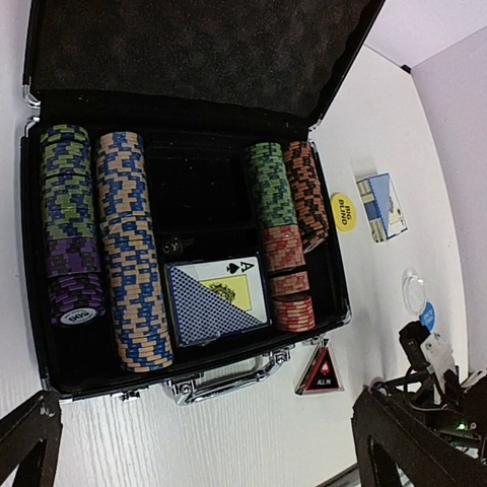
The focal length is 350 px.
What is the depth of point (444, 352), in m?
0.324
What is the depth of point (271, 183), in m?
0.311
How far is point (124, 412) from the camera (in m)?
0.250
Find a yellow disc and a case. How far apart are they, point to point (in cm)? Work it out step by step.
Yellow disc: at (345, 217), depth ~ 41.3 cm
Case: at (212, 78), depth ~ 28.5 cm
Gap in the image plane ~ 20.5 cm
Depth gap = 41.3 - 28.5 = 12.8 cm
Total distance = sqrt(gap in the image plane**2 + depth gap**2) = sqrt(20.5**2 + 12.8**2) = 24.2 cm
